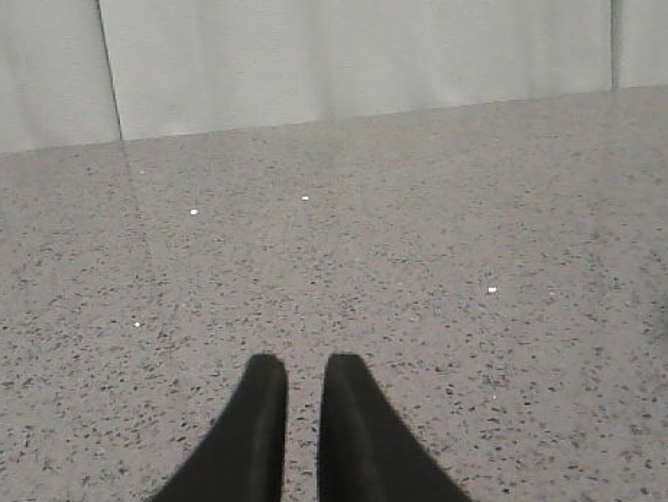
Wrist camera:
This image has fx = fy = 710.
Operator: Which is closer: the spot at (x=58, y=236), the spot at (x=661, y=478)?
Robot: spot at (x=661, y=478)
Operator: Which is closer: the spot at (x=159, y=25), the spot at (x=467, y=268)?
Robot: spot at (x=467, y=268)
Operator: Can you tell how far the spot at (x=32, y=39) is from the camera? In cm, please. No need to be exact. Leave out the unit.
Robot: 58
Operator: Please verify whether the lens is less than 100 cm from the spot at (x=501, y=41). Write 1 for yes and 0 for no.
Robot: 1
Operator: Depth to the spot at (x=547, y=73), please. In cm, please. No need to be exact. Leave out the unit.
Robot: 63
